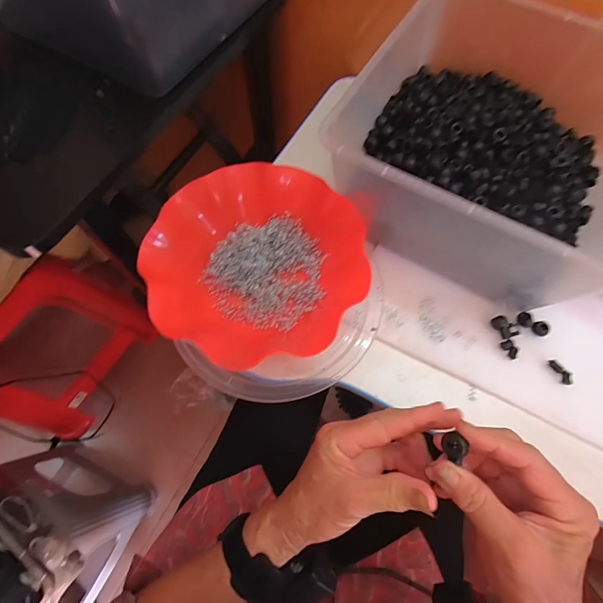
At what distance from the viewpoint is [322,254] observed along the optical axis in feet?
1.329

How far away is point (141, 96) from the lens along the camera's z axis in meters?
0.392

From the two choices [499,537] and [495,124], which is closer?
[499,537]

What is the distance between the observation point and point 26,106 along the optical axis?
360 mm

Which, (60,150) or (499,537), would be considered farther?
(60,150)

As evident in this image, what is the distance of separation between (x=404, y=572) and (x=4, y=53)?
2.562 ft

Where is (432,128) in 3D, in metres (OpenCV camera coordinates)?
(0.148, -0.196, 0.394)

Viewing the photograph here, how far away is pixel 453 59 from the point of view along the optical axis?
0.449 meters

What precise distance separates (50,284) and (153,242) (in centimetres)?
48.6

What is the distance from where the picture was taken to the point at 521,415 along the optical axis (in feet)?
1.188

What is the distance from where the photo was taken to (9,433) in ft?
3.006

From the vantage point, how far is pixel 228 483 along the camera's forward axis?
0.425 meters

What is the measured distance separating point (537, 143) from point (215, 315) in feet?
1.381

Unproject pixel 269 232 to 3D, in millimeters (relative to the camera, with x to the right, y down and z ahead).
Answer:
(-38, -81, 408)

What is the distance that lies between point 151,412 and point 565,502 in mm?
1082

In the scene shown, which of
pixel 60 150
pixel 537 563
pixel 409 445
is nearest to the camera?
pixel 537 563

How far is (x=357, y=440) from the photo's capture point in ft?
0.868

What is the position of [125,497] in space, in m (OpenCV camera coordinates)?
(-0.411, 0.459, 0.814)

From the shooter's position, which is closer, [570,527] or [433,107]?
[570,527]

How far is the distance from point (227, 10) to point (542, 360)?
530 millimetres

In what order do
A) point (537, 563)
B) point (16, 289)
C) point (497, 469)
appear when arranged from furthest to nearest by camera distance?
point (16, 289), point (497, 469), point (537, 563)

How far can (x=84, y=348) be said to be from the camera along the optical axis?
1.228m

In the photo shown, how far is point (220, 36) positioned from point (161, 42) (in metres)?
0.101
